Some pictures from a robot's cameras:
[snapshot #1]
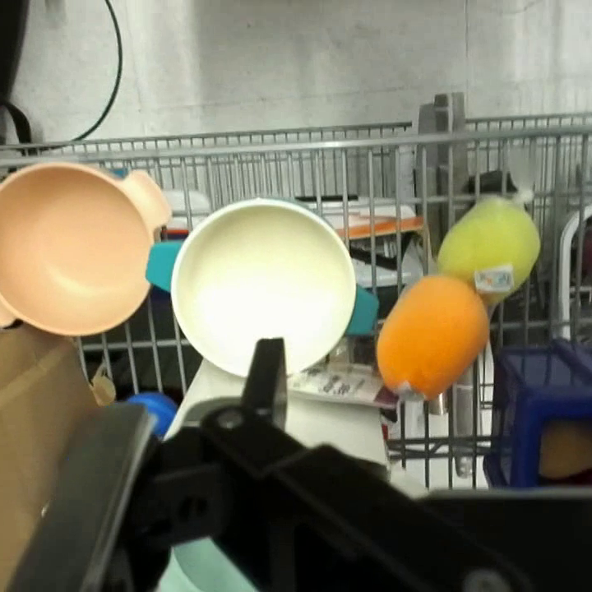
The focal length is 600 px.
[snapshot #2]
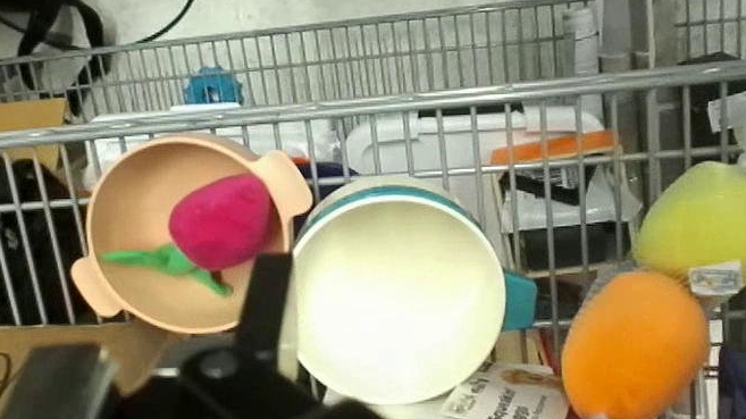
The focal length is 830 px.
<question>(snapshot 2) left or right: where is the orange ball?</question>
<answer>right</answer>
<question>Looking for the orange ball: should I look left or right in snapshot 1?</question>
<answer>right</answer>
